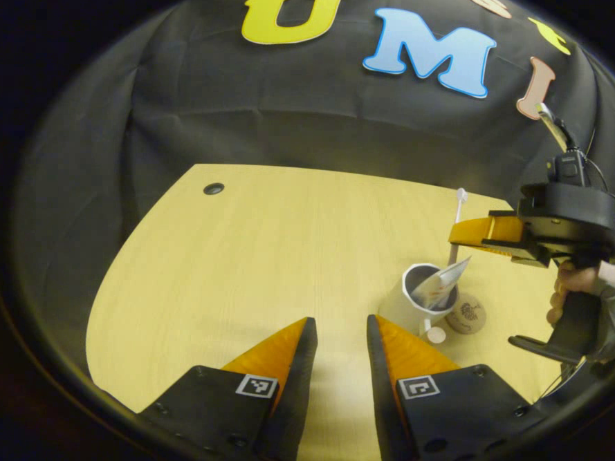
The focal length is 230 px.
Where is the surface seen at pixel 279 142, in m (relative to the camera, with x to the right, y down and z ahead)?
(-0.096, -0.310, 0.638)

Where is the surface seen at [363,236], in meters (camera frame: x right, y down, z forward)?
(0.106, 0.012, 0.406)

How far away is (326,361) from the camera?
223mm

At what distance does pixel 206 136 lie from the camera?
63.6cm

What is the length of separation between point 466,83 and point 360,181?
0.52 metres

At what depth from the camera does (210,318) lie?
0.848 ft

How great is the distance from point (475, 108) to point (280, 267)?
0.76 m

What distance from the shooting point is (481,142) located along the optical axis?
1.676ft

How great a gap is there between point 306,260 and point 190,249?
213mm

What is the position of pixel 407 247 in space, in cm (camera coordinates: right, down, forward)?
(18.7, 3.7, 38.3)

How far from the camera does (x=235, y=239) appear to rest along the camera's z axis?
0.38 m

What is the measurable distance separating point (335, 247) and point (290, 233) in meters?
0.09

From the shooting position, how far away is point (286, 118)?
58.2 cm

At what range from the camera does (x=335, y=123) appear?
0.58 metres

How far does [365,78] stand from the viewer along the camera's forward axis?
467 millimetres

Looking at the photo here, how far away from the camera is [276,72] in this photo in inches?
18.95

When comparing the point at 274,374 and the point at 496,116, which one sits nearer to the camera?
the point at 274,374

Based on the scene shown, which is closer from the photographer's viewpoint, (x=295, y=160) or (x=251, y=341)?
(x=251, y=341)

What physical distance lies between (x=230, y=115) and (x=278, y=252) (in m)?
0.55

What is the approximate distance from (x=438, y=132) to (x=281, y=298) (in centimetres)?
67.5

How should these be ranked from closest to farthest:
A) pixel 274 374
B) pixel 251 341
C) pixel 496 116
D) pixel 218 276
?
pixel 274 374 < pixel 251 341 < pixel 218 276 < pixel 496 116

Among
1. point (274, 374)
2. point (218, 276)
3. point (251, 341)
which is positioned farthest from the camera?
point (218, 276)

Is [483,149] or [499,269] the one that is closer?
[499,269]
